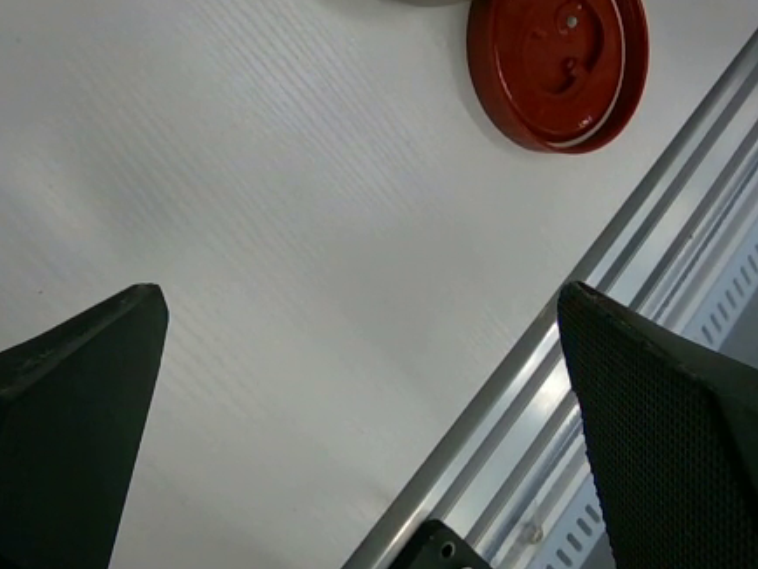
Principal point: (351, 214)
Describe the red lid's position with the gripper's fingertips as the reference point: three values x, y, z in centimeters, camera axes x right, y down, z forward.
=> [11.1, -11.0, 22.0]
